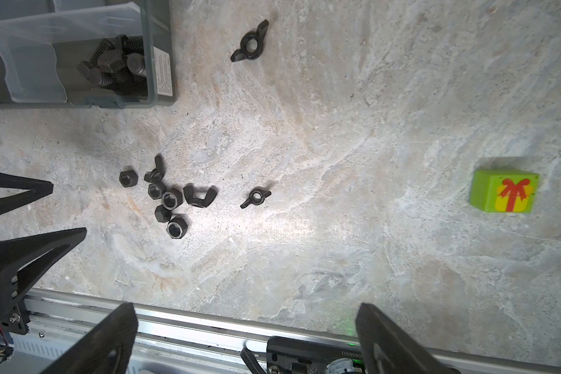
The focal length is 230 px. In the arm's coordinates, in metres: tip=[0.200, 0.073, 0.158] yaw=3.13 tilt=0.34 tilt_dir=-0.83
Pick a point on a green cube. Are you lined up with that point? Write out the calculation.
Green cube: pixel (505, 194)
Spot straight below the gripper: (282, 202)
Offset right in the image ≈ 0.173 m
Offset up in the image ≈ 0.026 m
Image right, in the arm's axes = (cos(yaw), sin(yaw)) = (cos(3.13), sin(3.13)) = (-1.000, 0.012)
Image up, in the arm's axes = (-sin(yaw), cos(yaw)) = (-0.012, -1.000)
Move = offset right * image right + offset up * image up = 0.173 * (-1.000, 0.012) + 0.026 * (-0.012, -1.000) = (-0.173, -0.024) m
Goal = tip + move = (0.200, 0.073) + (-0.173, -0.024) = (0.027, 0.049) m
Length of the move = sqrt((-0.173)^2 + (-0.024)^2) = 0.175 m
Lined up (within 0.02 m)? 0.175 >= 0.02, so no
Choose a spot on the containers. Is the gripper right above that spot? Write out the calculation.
Containers: pixel (150, 39)
Spot straight below the gripper: (282, 202)
Offset right in the image ≈ -0.110 m
Offset up in the image ≈ 0.137 m
Image right, in the arm's axes = (cos(yaw), sin(yaw)) = (cos(3.13), sin(3.13)) = (-1.000, 0.012)
Image up, in the arm's axes = (-sin(yaw), cos(yaw)) = (-0.012, -1.000)
Move = offset right * image right + offset up * image up = -0.110 * (-1.000, 0.012) + 0.137 * (-0.012, -1.000) = (0.108, -0.138) m
Goal = tip + move = (0.200, 0.073) + (0.108, -0.138) = (0.308, -0.065) m
Length of the move = sqrt(0.108^2 + (-0.138)^2) = 0.175 m
Lined up (within 0.02 m)? 0.175 >= 0.02, so no
